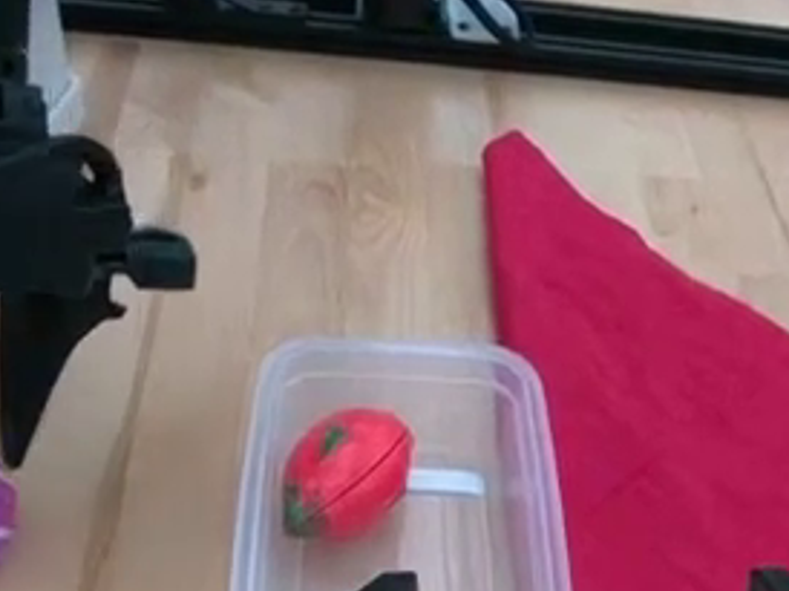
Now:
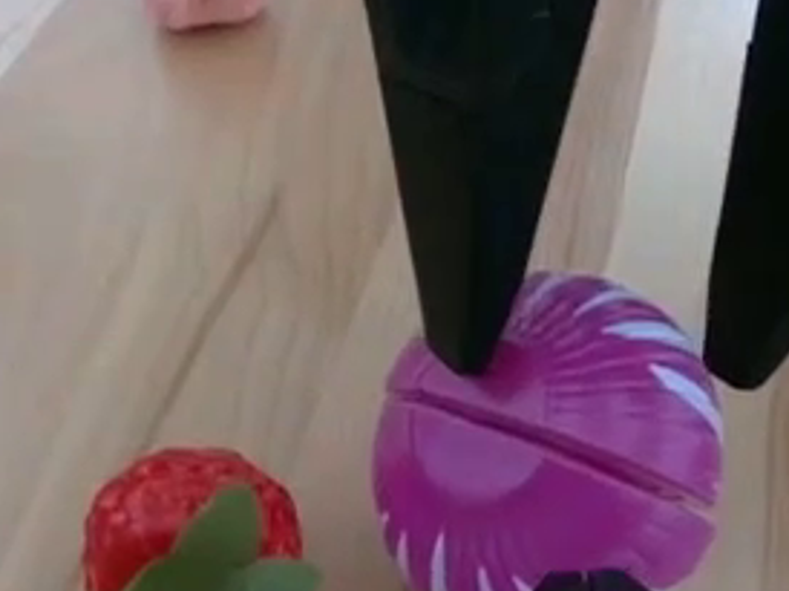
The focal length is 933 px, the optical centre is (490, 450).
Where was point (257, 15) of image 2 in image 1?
out of view
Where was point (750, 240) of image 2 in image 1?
[28, 424]
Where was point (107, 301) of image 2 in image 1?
out of view
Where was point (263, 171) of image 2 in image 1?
out of view
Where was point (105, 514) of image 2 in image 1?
out of view
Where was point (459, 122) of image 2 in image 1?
out of view
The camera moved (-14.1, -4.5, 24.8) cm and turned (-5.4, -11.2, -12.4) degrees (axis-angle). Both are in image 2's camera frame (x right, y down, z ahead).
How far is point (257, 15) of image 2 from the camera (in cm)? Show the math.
Match in image 1: out of view, so can't triangulate
Depth ≈ 22.9 cm
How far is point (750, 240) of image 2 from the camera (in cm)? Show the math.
Match in image 1: (28, 424)
Lens distortion: small
Corrected for the turn = (28, 424) rotated by (5.4, 11.2, 12.4) degrees = (257, 267)
Parallax in x = 257 - 750 = -493 px
Pixels from centre = 257 - 490 = -233 px
Depth = (focal length * move right - pixels from centre * move ahead) / parallax = (933 * (-14.1) - (-233) * 24.8) / (-493) = (-13155.3 - (-5778.4)) / (-493) = -7376.9 / (-493) = 15.0 cm
